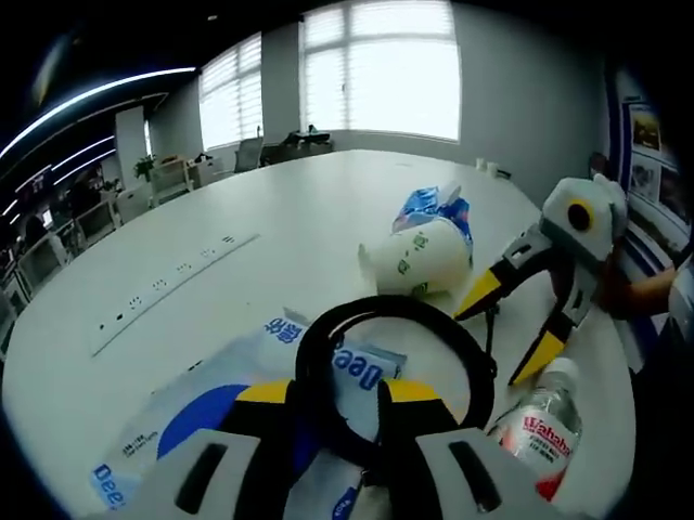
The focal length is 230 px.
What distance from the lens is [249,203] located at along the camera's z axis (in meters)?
0.468

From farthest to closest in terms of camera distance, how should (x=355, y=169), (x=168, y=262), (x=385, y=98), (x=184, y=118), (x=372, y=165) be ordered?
(x=184, y=118)
(x=385, y=98)
(x=372, y=165)
(x=355, y=169)
(x=168, y=262)

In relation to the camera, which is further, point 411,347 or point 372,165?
point 372,165

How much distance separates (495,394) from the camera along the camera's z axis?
0.401ft

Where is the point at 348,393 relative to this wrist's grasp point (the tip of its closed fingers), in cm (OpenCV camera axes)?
(0.6, 1.7, -0.6)

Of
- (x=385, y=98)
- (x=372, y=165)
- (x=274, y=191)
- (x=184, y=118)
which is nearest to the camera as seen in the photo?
(x=274, y=191)

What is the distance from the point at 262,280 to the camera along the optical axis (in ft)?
0.775

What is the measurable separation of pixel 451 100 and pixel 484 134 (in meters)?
0.424

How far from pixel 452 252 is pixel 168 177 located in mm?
2843

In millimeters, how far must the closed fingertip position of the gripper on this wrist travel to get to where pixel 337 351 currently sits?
12

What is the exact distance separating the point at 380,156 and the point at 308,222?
1048mm

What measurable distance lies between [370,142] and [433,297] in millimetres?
2225

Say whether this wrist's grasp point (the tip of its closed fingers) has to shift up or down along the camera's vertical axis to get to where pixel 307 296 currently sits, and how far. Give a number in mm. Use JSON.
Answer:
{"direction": "up", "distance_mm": 30}

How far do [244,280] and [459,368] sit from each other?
0.224m

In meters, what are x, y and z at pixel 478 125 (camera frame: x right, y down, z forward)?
(1.169, -1.280, 1.399)

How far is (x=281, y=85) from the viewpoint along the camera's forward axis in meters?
1.980

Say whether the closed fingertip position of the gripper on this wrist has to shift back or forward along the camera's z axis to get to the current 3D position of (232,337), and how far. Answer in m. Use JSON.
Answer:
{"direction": "forward", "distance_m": 0.048}

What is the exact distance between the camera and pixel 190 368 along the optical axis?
13.5cm

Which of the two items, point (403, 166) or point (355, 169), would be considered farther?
point (403, 166)

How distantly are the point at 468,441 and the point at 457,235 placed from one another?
169 mm

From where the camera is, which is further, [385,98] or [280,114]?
[280,114]

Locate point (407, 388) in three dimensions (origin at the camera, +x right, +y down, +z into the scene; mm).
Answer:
(30, 52, 93)

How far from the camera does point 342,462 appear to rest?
0.093 metres

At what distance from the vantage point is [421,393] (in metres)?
0.087

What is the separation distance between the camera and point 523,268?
0.163 m

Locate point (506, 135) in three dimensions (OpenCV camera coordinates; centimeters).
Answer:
(139.9, -117.7, 130.4)

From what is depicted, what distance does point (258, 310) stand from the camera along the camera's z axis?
0.199 metres
